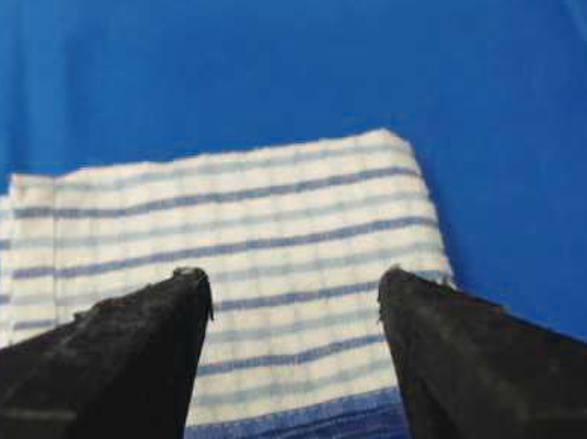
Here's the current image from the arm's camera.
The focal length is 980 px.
Report the depth value at the spot at pixel (402, 427).
[A] 658 mm [B] 353 mm
B
How far away from the viewer does the spot at pixel (291, 36) sit?
[A] 976 mm [B] 493 mm [C] 249 mm
B
The spot at pixel (58, 311) — depth?
[A] 381 mm [B] 786 mm [C] 89 mm [D] 184 mm
A
What's the depth to the spot at pixel (577, 55)?
[A] 477 mm [B] 132 mm [C] 251 mm
A
Work out how far the spot at pixel (169, 76) is from the camera's viewpoint.
[A] 478 mm [B] 242 mm
A
Between the spot at pixel (80, 347) and the spot at pixel (29, 8), which is further from where the shot was taken?
[A] the spot at pixel (80, 347) [B] the spot at pixel (29, 8)
B
Now find how far the spot at pixel (58, 311) is from the spot at pixel (29, 8).
[A] 102 mm [B] 25 mm [C] 205 mm [D] 51 mm
C
